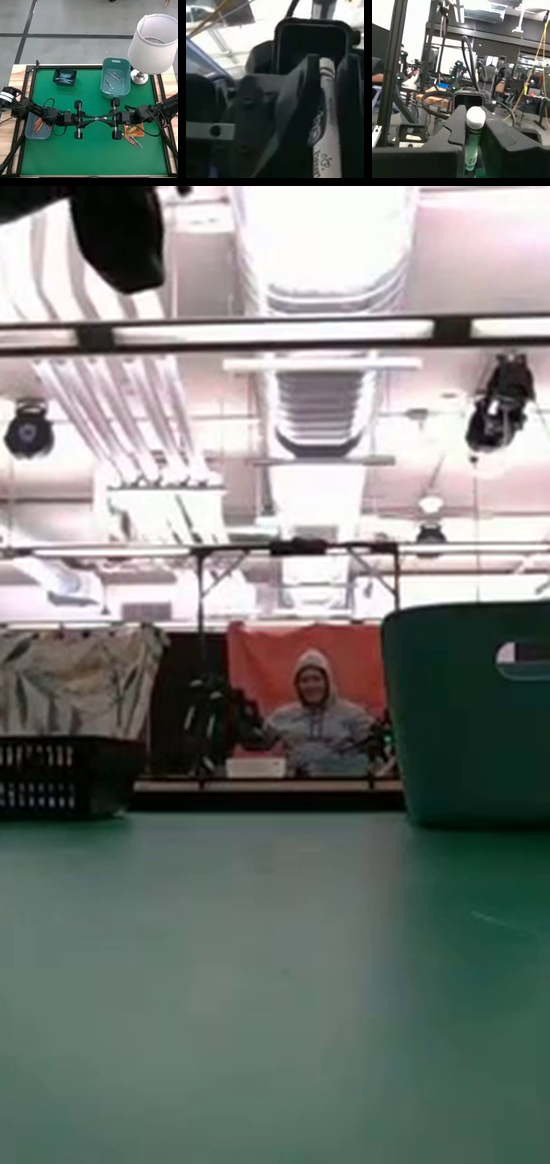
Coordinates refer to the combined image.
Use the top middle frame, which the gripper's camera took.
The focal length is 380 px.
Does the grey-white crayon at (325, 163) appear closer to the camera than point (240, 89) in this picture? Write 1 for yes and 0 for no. 1
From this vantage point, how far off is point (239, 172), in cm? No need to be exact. Looking through the camera, point (239, 172) is about 17 centimeters away.
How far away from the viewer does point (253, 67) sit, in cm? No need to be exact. Looking through the camera, point (253, 67) is about 30 centimeters away.
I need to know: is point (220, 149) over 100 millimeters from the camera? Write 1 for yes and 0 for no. 1
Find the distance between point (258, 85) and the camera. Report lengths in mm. Relative to the camera, point (258, 85) sits at a depth of 184 millimeters.
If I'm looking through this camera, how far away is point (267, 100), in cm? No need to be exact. In this image, the depth of point (267, 100) is roughly 18 centimeters.
